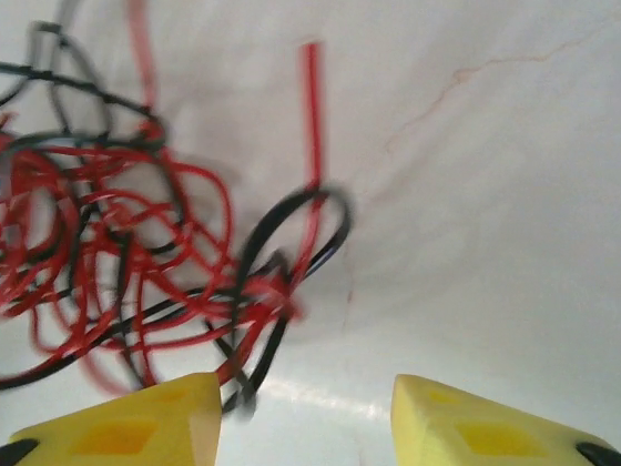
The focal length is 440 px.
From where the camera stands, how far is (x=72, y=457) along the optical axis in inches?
2.33

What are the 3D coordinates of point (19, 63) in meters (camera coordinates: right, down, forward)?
(-0.142, -0.083, 0.209)

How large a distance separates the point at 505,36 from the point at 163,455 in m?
0.130

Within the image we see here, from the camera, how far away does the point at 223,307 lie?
0.499 feet

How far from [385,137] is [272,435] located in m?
0.114

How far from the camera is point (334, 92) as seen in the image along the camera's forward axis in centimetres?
14.4

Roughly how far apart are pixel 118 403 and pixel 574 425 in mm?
118

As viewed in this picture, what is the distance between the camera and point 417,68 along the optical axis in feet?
0.435

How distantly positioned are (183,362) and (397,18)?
0.484 feet

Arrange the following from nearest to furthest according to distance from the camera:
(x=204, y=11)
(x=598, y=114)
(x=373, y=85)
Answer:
(x=598, y=114), (x=373, y=85), (x=204, y=11)

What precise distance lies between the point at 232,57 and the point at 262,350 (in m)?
0.107

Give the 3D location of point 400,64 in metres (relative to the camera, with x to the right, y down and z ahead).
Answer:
(0.028, -0.051, 0.134)

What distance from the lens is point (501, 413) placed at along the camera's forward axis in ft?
0.243

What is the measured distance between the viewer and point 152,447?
6.2cm

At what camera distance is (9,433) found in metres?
0.227

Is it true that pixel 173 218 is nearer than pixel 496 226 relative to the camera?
No

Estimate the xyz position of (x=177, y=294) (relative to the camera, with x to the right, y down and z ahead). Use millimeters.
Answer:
(-50, 23, 163)

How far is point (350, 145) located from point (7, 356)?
0.214m

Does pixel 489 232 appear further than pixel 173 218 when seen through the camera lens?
No

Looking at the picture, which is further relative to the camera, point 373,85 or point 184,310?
point 184,310

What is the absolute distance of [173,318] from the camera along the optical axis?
0.169m

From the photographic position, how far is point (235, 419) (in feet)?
0.543

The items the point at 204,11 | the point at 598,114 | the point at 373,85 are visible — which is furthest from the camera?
the point at 204,11
